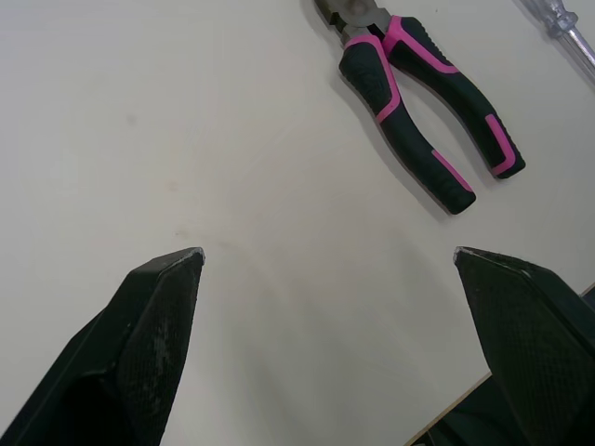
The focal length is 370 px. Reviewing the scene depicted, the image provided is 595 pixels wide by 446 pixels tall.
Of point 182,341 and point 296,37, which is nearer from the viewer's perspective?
point 182,341

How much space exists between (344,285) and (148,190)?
0.334 feet

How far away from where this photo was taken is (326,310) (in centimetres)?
16.5

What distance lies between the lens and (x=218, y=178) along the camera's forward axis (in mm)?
174

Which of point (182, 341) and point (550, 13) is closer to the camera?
point (182, 341)

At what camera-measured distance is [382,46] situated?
0.180 meters

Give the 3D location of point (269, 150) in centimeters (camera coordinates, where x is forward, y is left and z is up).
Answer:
(17.9, 1.5, 3.6)

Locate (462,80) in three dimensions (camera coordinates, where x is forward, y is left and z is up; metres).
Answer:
(0.175, -0.079, 0.069)

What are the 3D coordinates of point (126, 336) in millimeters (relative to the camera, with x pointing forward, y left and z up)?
(59, 28, -18)

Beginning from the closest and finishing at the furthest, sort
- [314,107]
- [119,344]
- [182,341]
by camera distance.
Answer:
[119,344] → [182,341] → [314,107]

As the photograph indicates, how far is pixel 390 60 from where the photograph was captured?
0.614 feet

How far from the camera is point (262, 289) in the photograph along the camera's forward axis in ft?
0.541

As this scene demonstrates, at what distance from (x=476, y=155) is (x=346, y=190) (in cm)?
7.0

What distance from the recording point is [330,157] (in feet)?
0.589

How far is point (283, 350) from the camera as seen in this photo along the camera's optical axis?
160mm

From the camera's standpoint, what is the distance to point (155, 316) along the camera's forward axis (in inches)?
2.69

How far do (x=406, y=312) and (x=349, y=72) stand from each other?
0.382 feet

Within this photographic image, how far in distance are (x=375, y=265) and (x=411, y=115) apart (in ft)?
0.261

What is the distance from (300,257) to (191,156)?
0.072m

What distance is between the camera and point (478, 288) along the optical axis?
0.292ft

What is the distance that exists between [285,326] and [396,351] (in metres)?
0.051

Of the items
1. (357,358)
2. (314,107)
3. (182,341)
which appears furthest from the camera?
(314,107)
